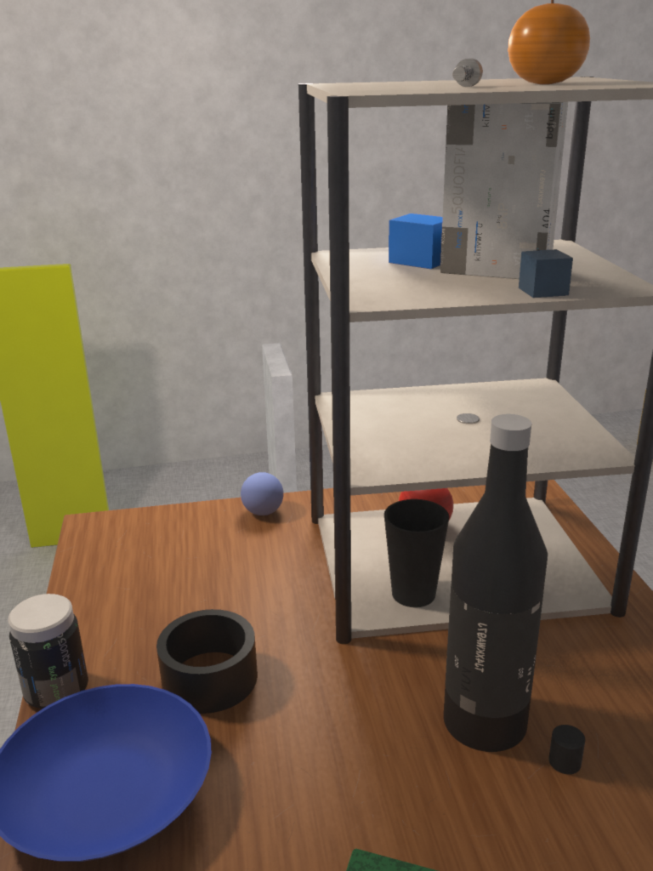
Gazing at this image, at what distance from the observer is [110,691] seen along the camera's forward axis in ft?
2.434

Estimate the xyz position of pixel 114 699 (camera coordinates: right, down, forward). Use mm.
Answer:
(-194, 241, 741)

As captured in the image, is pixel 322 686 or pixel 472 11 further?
pixel 472 11

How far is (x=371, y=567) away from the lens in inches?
37.40

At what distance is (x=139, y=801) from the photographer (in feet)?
2.185

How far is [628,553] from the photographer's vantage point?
2.751 feet

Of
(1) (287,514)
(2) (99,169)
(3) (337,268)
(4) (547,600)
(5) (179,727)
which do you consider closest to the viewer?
(3) (337,268)

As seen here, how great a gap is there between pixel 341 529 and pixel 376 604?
0.147 metres

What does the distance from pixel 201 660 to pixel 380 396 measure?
36.5 centimetres

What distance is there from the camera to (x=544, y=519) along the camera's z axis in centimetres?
103.9

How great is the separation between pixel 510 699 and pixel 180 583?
0.418 meters

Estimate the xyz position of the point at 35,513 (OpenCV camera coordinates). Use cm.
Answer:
(-95.2, 25.4, 265.0)

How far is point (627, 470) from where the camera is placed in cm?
80.3

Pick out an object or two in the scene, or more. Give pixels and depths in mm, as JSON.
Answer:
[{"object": "ball", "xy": [262, 493], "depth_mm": 1044}, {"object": "bolt", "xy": [468, 72], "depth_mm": 691}]

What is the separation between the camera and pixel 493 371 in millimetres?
3389

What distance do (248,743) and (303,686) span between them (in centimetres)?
8.5

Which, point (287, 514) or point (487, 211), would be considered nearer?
point (487, 211)

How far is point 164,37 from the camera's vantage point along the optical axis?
2610 millimetres
